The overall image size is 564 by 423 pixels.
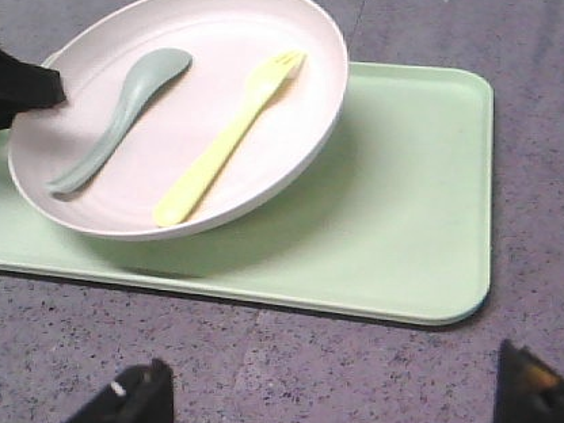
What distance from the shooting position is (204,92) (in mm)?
492

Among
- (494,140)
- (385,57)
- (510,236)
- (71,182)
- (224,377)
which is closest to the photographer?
(224,377)

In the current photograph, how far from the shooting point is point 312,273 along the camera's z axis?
1.314 feet

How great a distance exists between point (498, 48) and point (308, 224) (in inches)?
11.31

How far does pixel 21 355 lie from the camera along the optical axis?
1.234 feet

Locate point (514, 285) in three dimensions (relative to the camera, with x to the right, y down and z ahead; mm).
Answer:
(136, 43, 385)

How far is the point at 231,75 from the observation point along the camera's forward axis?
1.608 feet

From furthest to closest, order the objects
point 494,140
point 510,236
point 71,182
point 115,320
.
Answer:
point 494,140 → point 71,182 → point 510,236 → point 115,320

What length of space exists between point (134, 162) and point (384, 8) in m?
0.330

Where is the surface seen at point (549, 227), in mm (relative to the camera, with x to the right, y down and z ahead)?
(171, 10, 420)

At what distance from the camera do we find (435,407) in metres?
0.330

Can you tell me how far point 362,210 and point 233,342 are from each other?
127 mm

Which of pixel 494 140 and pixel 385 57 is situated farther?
pixel 385 57

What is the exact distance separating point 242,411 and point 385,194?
0.595 ft

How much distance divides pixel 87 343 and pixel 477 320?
218mm

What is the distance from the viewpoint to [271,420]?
0.333 metres

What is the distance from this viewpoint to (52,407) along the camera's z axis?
1.148 feet

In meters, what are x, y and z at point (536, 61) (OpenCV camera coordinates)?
(0.220, -0.130, 0.573)

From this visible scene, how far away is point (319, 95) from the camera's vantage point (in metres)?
0.437

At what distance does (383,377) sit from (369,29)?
392 millimetres

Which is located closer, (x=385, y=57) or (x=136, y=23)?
(x=136, y=23)

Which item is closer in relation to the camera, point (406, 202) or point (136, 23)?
point (406, 202)

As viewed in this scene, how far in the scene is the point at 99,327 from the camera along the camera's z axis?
1.268 ft
